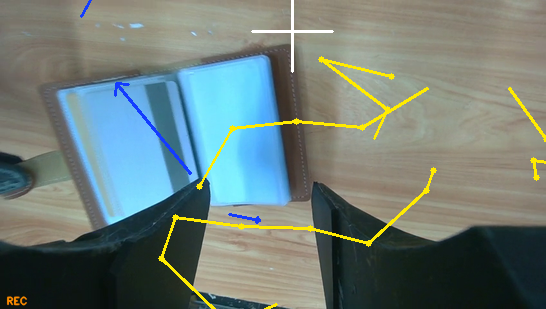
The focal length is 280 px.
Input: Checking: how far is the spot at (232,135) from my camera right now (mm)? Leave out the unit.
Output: 173
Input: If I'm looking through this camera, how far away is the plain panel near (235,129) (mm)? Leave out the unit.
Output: 171
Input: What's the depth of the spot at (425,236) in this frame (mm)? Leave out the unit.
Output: 198
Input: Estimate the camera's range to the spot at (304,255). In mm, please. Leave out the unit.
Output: 216
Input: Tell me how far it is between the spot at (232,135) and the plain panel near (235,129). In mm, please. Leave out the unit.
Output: 5
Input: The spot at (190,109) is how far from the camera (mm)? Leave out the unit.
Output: 173
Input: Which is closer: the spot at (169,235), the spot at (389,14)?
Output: spot at (169,235)
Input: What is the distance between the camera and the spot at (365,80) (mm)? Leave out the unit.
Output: 169
